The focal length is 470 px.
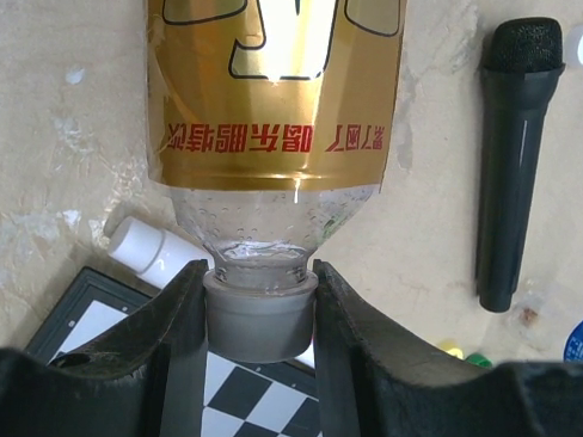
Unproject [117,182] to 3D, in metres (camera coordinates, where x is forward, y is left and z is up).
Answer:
(0.259, 0.098, 0.021)

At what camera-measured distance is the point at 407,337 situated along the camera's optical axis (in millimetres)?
86

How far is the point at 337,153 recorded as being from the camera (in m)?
0.100

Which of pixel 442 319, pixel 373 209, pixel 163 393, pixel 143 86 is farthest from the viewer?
pixel 442 319

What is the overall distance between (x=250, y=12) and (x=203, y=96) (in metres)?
0.018

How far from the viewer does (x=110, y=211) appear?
26.3 cm

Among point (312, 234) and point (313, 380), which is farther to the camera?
point (313, 380)

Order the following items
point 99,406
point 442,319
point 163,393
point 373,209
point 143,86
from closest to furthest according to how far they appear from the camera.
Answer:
point 99,406 < point 163,393 < point 143,86 < point 373,209 < point 442,319

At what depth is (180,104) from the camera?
9.7 cm

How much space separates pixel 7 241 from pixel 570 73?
0.421 metres

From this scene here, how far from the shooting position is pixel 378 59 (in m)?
0.102

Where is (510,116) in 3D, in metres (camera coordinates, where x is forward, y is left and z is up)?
(0.328, -0.150, 0.070)

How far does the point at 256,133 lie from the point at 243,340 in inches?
2.14

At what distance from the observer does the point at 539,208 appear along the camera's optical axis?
42.4cm

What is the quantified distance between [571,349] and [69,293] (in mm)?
377

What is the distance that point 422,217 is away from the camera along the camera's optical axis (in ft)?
1.206

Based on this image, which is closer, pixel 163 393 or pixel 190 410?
pixel 163 393

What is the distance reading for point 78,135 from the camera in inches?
9.54

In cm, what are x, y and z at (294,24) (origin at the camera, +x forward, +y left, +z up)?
(9.0, 0.0, 3.7)

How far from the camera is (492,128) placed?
344 millimetres

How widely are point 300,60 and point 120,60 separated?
7.13 inches

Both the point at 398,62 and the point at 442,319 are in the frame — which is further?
the point at 442,319

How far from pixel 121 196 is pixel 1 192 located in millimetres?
61
